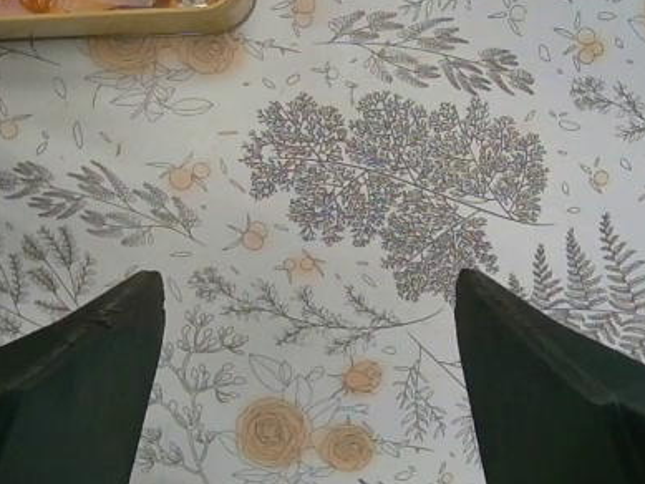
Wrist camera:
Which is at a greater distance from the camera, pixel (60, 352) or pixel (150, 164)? Pixel (150, 164).
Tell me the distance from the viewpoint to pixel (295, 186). Approximately 33.0 cm.
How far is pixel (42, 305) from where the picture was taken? Approximately 33.5 cm.
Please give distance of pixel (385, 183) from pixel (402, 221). Approximately 2.1 cm.
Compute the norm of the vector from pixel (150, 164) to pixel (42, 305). Approximately 9.2 cm.
